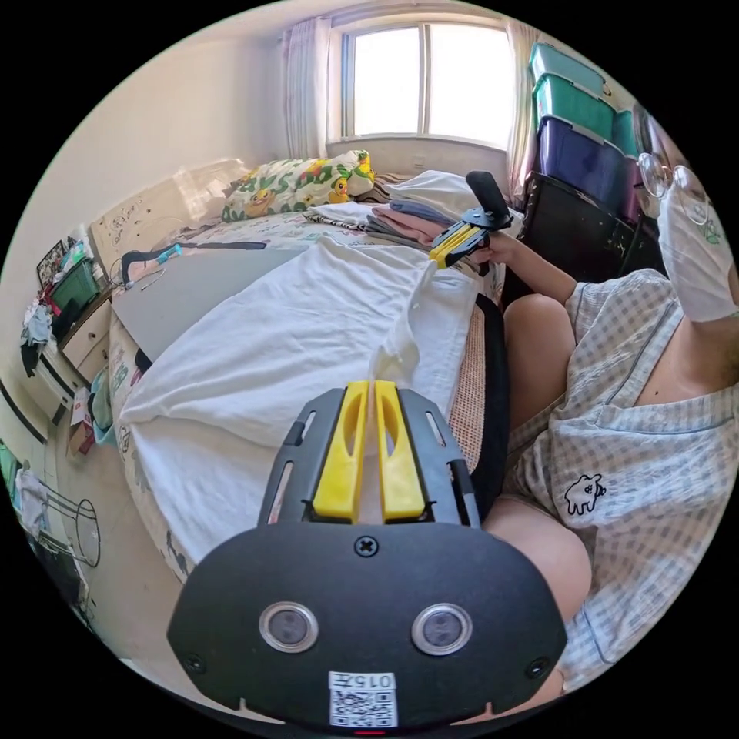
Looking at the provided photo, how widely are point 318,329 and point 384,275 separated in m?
0.20

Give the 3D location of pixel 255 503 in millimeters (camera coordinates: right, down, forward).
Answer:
(-110, 121, 166)

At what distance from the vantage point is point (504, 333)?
15.38 inches

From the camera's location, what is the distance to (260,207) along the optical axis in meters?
1.16

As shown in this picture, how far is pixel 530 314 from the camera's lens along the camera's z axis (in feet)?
1.14

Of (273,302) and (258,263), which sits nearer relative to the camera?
(273,302)

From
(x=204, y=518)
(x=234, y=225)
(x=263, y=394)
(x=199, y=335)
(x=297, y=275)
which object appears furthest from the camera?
(x=234, y=225)

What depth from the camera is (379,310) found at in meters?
0.34

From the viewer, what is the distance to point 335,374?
0.839ft

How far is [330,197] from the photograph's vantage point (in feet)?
3.62

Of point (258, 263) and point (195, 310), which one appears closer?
point (195, 310)

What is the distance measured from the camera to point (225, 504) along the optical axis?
0.16 m

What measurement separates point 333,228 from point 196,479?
0.93 meters

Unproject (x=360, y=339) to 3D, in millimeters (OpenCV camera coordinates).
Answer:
(-16, -52, 297)

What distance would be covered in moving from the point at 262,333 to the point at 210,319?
5.92 inches

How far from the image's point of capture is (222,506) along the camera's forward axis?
15.8cm

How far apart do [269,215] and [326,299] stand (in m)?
1.48

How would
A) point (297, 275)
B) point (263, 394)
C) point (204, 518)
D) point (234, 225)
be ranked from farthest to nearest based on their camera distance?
1. point (234, 225)
2. point (297, 275)
3. point (263, 394)
4. point (204, 518)

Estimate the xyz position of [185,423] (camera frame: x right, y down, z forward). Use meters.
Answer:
(-0.248, 0.062, 0.218)

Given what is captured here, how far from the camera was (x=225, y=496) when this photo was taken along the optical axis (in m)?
0.17

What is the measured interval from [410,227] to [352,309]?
474mm

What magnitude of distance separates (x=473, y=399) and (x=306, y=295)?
0.34 m

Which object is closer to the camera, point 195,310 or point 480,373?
point 480,373
